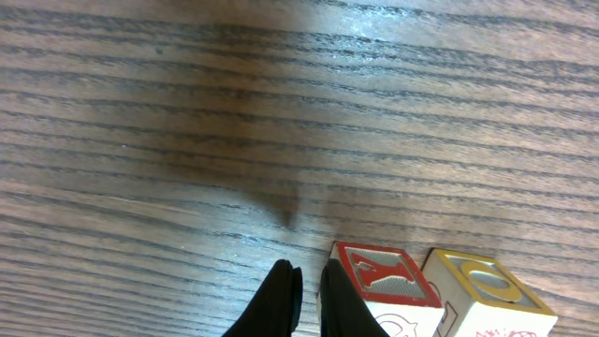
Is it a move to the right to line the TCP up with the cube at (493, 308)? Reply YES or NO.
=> YES
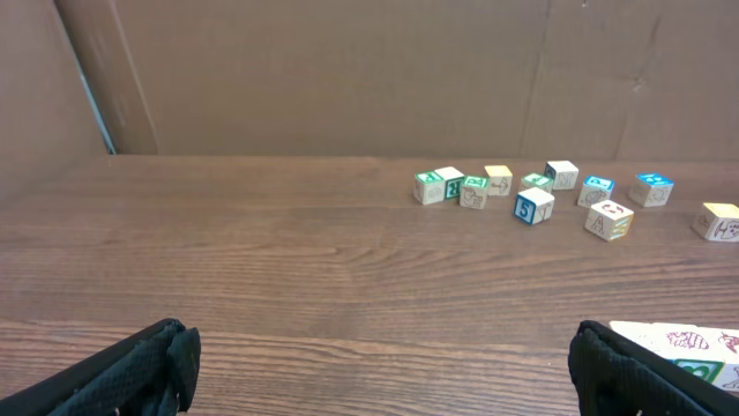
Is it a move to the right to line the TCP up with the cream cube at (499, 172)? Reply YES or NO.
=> YES
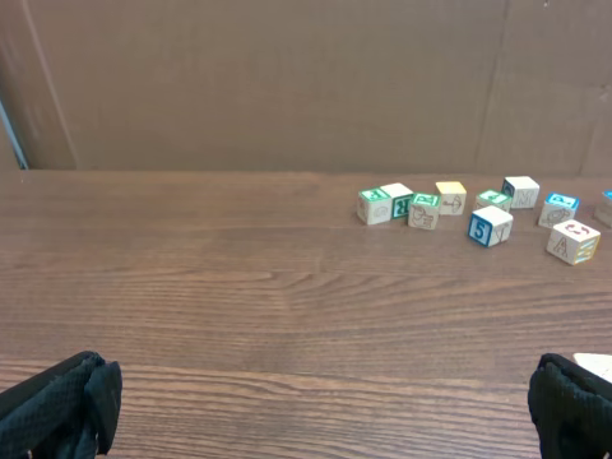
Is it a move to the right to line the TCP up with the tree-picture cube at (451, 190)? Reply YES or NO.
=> YES
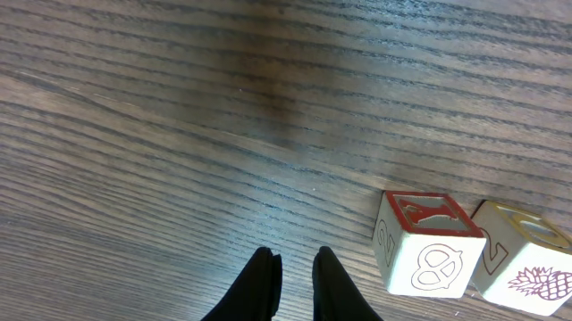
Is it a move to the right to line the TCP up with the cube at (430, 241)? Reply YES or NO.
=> YES
